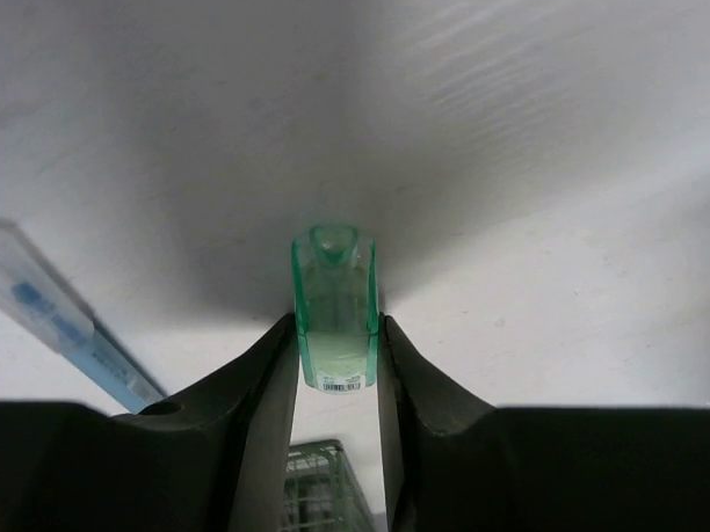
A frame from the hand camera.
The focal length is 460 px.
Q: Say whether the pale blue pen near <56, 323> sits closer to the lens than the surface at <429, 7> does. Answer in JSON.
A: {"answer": false}
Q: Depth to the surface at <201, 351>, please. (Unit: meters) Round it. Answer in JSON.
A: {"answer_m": 0.16}
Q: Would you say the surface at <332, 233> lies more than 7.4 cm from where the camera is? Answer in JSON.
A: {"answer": true}
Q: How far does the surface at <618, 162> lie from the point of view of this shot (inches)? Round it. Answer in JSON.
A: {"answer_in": 4}
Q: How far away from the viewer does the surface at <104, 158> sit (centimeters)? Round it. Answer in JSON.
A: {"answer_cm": 9}
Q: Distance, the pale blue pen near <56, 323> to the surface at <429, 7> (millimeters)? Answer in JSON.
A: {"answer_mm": 119}
